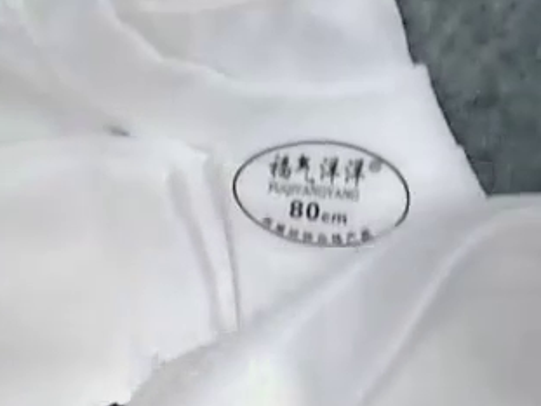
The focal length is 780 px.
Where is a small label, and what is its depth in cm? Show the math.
Location: (327, 194)
Opposite edges: (233, 194), (409, 194)
Size in pixels = 409 − 233 = 176 px
Actual size ≈ 3.1 cm
Distance from the camera = focal length × actual size ÷ size in pixels = 780 × 3.1 ÷ 176 = 13.7 cm
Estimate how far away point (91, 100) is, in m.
0.138
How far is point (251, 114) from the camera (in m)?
0.138
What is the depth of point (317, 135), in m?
0.138
